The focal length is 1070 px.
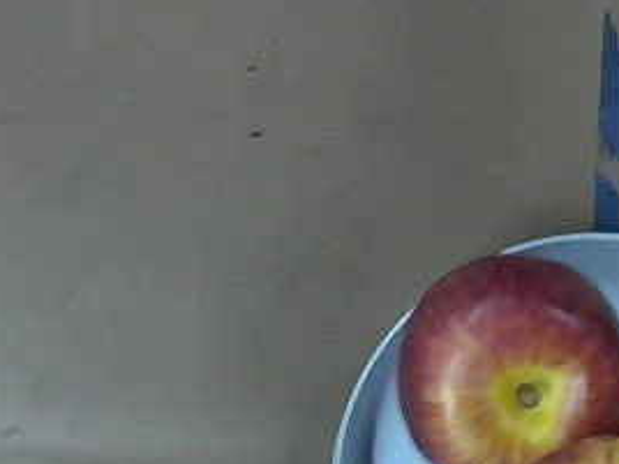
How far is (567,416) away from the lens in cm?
30.8

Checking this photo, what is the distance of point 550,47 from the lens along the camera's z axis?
1.229 ft

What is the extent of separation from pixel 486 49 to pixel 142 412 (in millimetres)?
180

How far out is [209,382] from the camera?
390mm

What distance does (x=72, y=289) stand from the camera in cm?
39.5

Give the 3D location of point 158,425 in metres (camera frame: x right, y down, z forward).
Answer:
(-0.054, 0.070, 0.392)

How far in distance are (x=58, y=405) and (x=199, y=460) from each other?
55mm

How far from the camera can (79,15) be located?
1.293 ft

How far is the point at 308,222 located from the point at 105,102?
0.280 ft

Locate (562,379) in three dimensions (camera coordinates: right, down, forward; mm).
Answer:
(74, 43, 307)

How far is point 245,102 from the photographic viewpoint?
0.39 m

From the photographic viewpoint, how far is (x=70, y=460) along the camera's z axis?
0.40 metres

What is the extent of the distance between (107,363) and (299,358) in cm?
6.9

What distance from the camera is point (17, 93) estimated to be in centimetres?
39.7

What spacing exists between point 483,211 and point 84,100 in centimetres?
14.9

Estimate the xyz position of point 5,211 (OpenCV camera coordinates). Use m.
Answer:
(-0.109, -0.008, 0.398)

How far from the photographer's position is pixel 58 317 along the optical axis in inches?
15.58

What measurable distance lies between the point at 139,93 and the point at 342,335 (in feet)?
0.37
